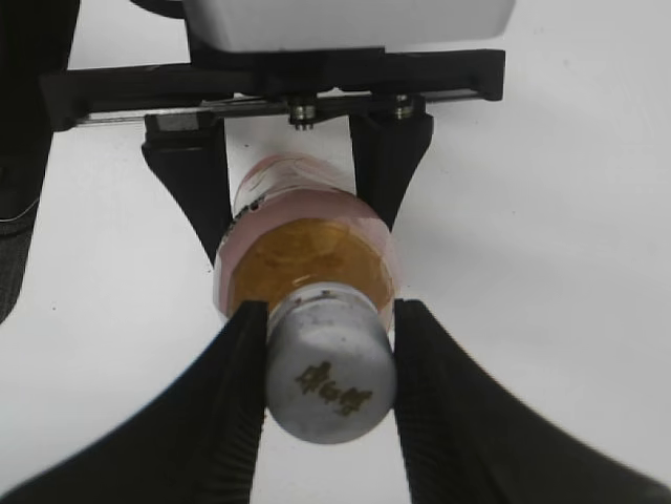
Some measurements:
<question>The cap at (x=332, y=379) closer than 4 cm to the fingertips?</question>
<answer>Yes</answer>
